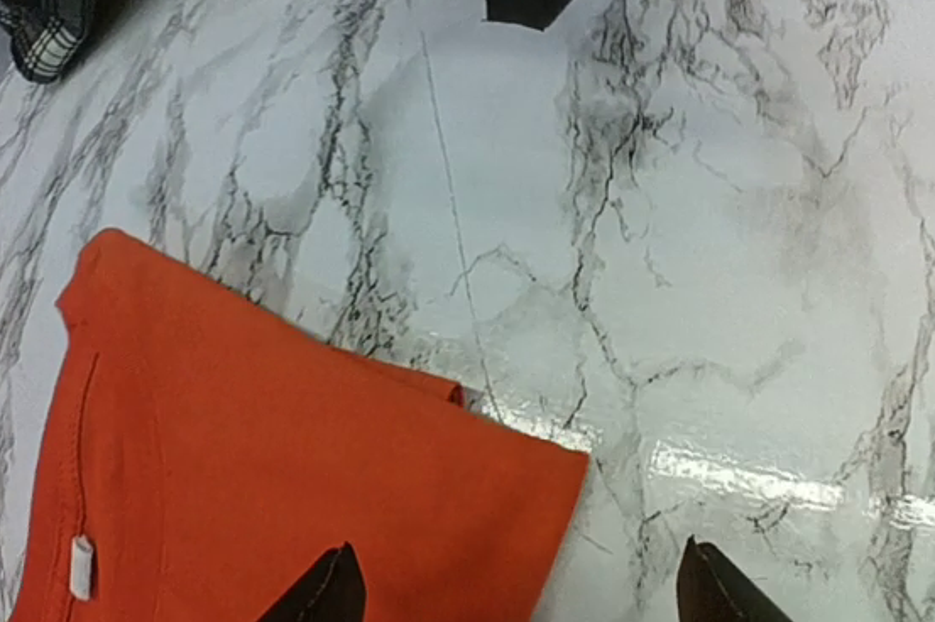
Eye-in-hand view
How far do I need to slide sideways to line up with the folded bright orange cotton t-shirt at [286, 492] in cm? 7.0 centimetres to the left
From the tips of the fingers, how far forward along the approach axis is the folded bright orange cotton t-shirt at [286, 492] in cm? 5.2 centimetres
